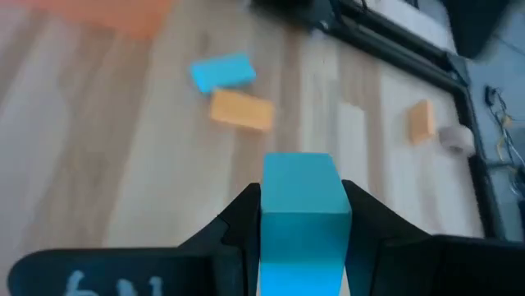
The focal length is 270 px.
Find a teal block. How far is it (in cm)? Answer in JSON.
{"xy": [305, 205], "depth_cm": 8.4}
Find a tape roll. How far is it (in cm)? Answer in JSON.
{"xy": [456, 136], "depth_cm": 41.2}
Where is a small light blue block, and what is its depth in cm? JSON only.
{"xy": [226, 71], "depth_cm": 27.8}
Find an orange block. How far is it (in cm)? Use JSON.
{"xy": [238, 109], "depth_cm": 26.8}
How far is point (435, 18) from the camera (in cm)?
55.7
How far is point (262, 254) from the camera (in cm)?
8.8
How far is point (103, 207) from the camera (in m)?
0.20
